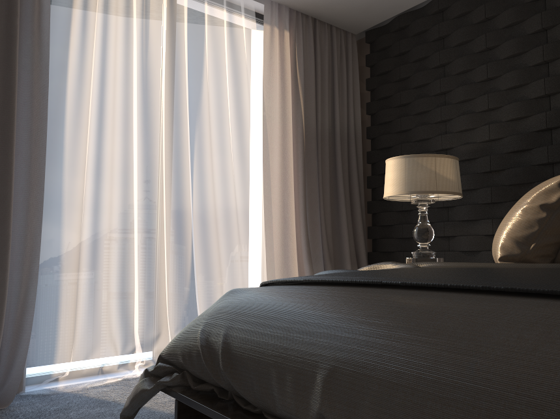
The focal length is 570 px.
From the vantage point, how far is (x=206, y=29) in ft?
12.2

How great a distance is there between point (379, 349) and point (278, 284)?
94 centimetres

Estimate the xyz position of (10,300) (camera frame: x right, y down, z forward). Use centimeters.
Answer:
(-127, 43, 285)

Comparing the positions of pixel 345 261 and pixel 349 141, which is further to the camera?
pixel 349 141

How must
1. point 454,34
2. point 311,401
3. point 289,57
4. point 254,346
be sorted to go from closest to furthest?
point 311,401
point 254,346
point 454,34
point 289,57

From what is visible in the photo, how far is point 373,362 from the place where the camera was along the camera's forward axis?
1.13m

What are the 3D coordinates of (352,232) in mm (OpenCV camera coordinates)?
(558, 179, 4399)

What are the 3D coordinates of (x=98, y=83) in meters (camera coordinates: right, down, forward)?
(-1.02, -0.71, 3.31)

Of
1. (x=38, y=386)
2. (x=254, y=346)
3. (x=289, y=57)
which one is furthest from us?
(x=289, y=57)

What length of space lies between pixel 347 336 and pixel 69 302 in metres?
2.22

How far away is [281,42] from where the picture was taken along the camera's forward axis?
4.16 m

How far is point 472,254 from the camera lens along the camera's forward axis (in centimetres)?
362

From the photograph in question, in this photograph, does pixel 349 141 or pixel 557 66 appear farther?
pixel 349 141

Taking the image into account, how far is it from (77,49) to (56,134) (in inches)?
19.5

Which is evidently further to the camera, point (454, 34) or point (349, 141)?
point (349, 141)

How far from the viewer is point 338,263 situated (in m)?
4.31

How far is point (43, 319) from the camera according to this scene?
9.93 feet

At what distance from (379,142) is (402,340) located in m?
3.41

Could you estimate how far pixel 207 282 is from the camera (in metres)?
3.68

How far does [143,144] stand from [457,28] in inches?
87.1

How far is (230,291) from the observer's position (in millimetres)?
1992

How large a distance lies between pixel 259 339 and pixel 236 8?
297 cm

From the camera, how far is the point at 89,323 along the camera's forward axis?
3205 millimetres
